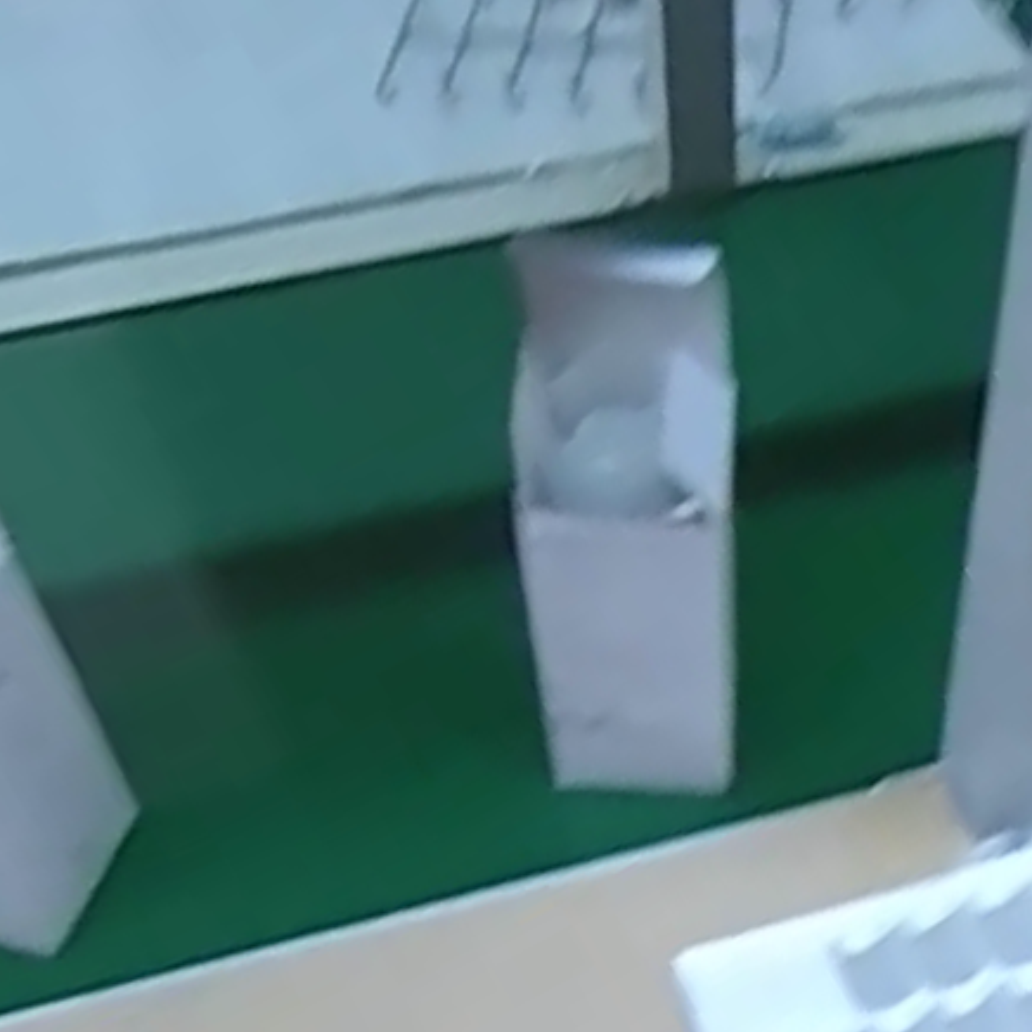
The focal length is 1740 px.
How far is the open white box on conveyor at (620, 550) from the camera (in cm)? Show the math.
Opposite edges: (624, 237), (620, 792)
True size ≈ 20.3 cm
Size in the image = sqrt((624 - 620)^2 + (792 - 237)^2) = 555 px
Depth = focal length * true size / size in the image = 1740 * 20.3 / 555 = 63.6 cm
